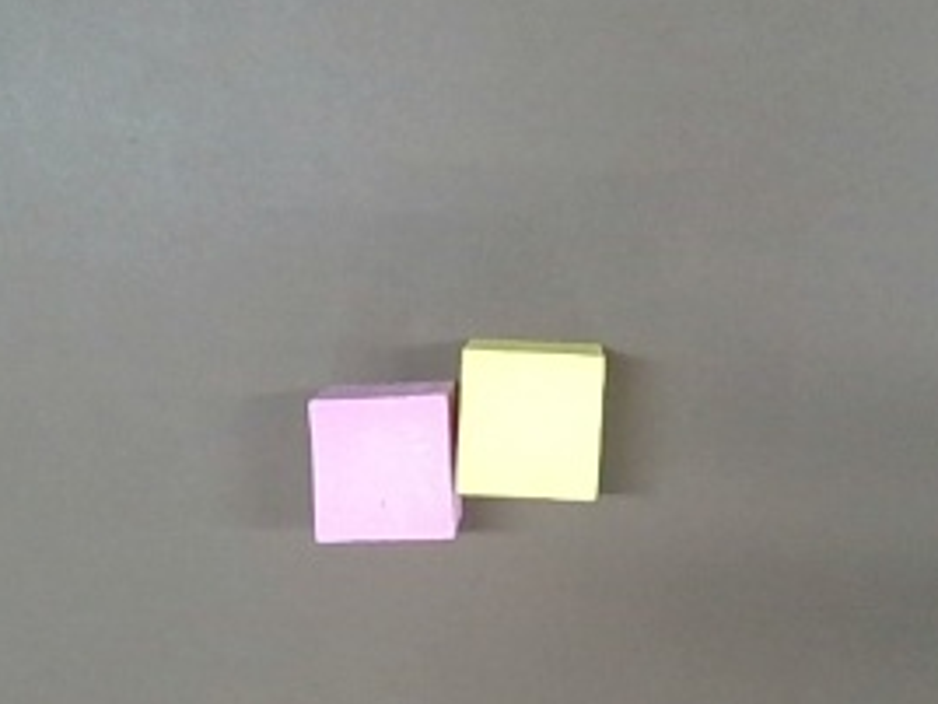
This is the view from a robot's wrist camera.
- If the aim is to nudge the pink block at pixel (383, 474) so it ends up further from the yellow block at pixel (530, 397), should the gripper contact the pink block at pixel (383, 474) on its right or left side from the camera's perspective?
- Right
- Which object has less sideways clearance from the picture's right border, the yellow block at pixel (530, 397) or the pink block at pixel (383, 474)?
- The yellow block
